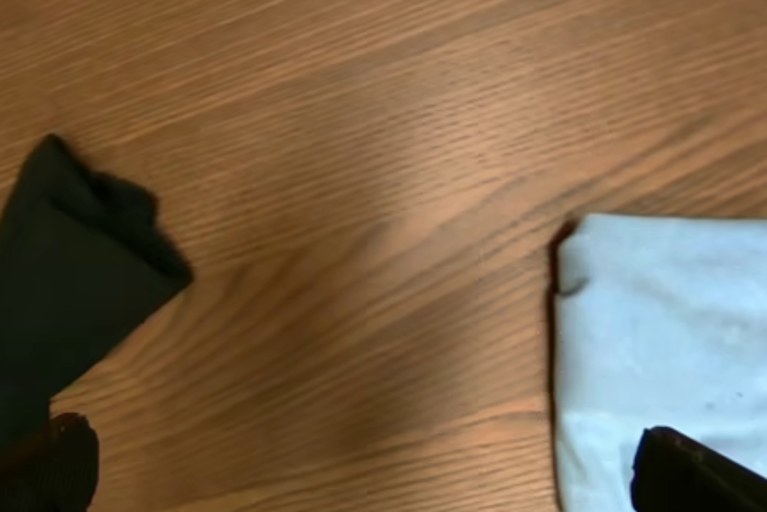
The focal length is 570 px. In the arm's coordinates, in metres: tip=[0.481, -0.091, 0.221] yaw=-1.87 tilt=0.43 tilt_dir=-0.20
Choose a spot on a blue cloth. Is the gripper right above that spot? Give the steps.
Blue cloth: at (740, 326)
Going straight down, the gripper lands at: (385, 295)
Offset right in the picture ≈ 0.184 m
Offset up in the picture ≈ -0.011 m
Picture right, in the arm's axes = (cos(yaw), sin(yaw)) = (cos(-1.87), sin(-1.87)) = (-0.295, -0.956)
Picture up, in the arm's axes = (-sin(yaw), cos(yaw)) = (0.956, -0.295)
Move = offset right × picture right + offset up × picture up = 0.184 × (-0.295, -0.956) + (-0.011) × (0.956, -0.295) = (-0.065, -0.173) m
Target = tip + move = (0.481, -0.091) + (-0.065, -0.173) = (0.416, -0.264) m
Distance to move = √((-0.065)² + (-0.173)²) = 0.185 m
Lined up (within 0.02 m)? 0.185 ≥ 0.02, so no
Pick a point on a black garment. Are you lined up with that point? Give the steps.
Black garment: at (82, 269)
Going straight down, the gripper lands at: (385, 295)
Offset right in the picture ≈ -0.152 m
Offset up in the picture ≈ 0.016 m
Picture right, in the arm's axes = (cos(yaw), sin(yaw)) = (cos(-1.87), sin(-1.87)) = (-0.295, -0.956)
Picture up, in the arm's axes = (-sin(yaw), cos(yaw)) = (0.956, -0.295)
Move = offset right × picture right + offset up × picture up = -0.152 × (-0.295, -0.956) + 0.016 × (0.956, -0.295) = (0.060, 0.141) m
Target = tip + move = (0.481, -0.091) + (0.060, 0.141) = (0.541, 0.050) m
Distance to move = √(0.060² + 0.141²) = 0.153 m
Lined up (within 0.02 m)? 0.153 ≥ 0.02, so no
